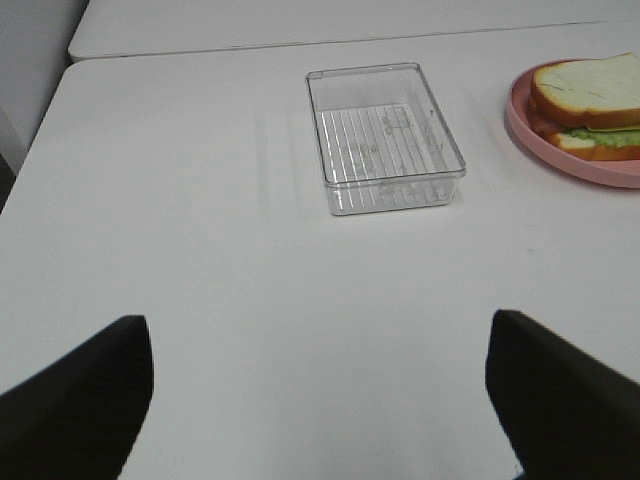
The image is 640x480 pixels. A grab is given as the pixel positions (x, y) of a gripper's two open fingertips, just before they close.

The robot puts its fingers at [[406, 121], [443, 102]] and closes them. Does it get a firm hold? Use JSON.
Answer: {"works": true}

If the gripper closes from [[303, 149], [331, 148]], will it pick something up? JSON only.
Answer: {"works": true}

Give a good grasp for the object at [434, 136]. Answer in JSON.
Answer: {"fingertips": [[407, 122], [451, 119]]}

